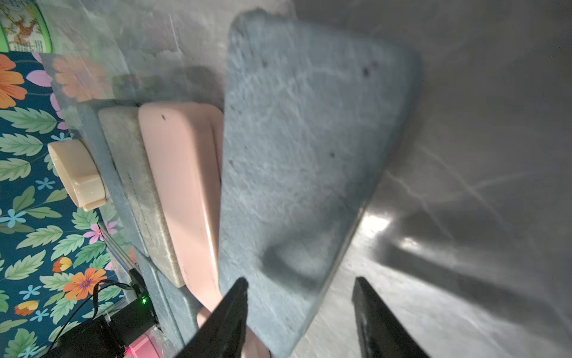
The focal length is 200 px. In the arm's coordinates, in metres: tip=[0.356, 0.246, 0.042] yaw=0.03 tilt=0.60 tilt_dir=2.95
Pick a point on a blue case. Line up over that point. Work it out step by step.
Blue case: pixel (309, 139)
Spot straight below the gripper: (293, 289)
Gap right in the picture ~ 0.008 m
Gap up in the picture ~ 0.067 m
Picture right, in the arm's axes = (cos(yaw), sin(yaw)) = (cos(0.03), sin(0.03)) = (1.000, 0.030)
Picture up, in the arm's axes = (-sin(yaw), cos(yaw)) = (-0.030, 1.000)
Move = gap right * picture right + gap up * picture up = 0.008 * (1.000, 0.030) + 0.067 * (-0.030, 1.000) = (0.006, 0.067) m
Target = tip + move = (0.356, 0.246) + (0.006, 0.067) = (0.362, 0.313) m
Length of the move = sqrt(0.006**2 + 0.067**2) = 0.067 m
Lined up already (within 0.02 m)? 0.067 >= 0.02, so no
